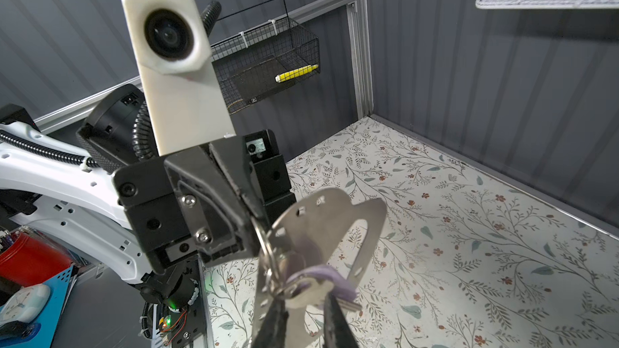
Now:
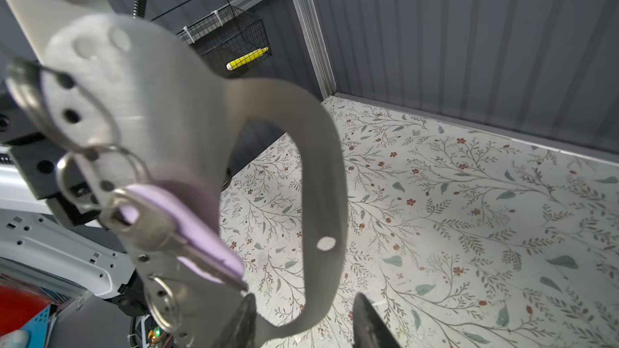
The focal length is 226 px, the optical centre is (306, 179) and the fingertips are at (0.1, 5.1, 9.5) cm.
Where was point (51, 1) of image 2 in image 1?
[173, 79]
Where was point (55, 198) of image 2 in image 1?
[155, 250]
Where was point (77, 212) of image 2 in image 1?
[168, 260]
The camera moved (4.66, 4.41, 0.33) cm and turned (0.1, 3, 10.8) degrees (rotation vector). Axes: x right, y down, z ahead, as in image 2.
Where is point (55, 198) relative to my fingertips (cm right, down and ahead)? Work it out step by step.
In image 1: (155, 250)
Lens distortion: small
Without the rotation = (155, 250) rotated by (-0.1, -3, -10.8) degrees = (154, 282)
Shift in x = 154 − 55 = 99 px
Pixels from centre = 154 − 306 = -152 px
Depth = (focal length × move right − pixels from centre × move ahead) ÷ shift = (226 × 4.66 − (-152) × 0.33) ÷ 99 = (1053.16 − (-50.16)) ÷ 99 = 1103.32 ÷ 99 = 11.1 cm
Right of the camera = (x − centre x) × depth ÷ focal length = (55 − 306) × 11.1 ÷ 226 = -12.3 cm
Down from the camera = (y − centre y) × depth ÷ focal length = (198 − 179) × 11.1 ÷ 226 = 0.9 cm
From the fingertips = (right, down, depth) − fingertips = (-12.3, 0.9, 11.1) − (0.1, 5.1, 9.5) = (-12.4, -4.2, 1.6) cm
Between the fingers? no
